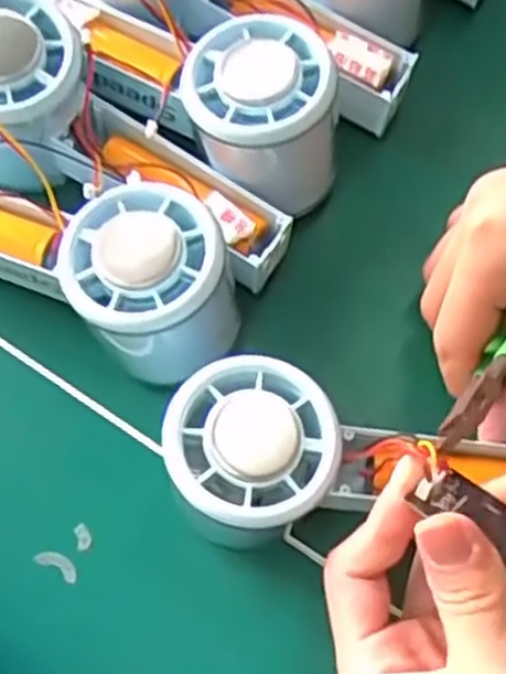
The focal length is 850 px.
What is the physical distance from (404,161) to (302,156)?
0.192 ft

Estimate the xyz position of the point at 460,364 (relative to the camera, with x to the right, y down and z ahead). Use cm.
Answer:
(7.3, 1.0, 29.6)

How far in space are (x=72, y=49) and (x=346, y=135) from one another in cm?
12.1

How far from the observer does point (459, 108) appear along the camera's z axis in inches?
15.75

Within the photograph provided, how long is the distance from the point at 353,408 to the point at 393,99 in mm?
129

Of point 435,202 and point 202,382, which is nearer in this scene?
point 202,382

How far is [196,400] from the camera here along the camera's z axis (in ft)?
0.917

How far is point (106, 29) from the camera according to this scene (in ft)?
1.250

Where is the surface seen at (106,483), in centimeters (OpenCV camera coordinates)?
(-5.7, 5.8, 33.1)

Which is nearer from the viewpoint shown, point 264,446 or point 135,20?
point 264,446

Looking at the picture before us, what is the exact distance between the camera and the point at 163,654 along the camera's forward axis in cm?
30.2

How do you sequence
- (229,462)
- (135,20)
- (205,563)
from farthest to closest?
(135,20), (205,563), (229,462)

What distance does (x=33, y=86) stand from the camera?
0.336m

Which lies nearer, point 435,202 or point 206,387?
point 206,387

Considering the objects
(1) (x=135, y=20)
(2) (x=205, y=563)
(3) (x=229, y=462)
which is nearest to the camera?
(3) (x=229, y=462)

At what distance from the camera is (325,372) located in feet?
1.162

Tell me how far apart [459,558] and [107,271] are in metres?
0.154

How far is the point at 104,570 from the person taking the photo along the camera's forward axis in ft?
1.039

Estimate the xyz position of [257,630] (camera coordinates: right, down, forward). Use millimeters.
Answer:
(1, 110, 306)

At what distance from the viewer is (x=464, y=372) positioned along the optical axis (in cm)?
29.7

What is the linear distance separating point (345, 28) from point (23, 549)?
24.9cm

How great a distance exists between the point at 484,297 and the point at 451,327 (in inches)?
0.63

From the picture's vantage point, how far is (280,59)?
33.4 centimetres
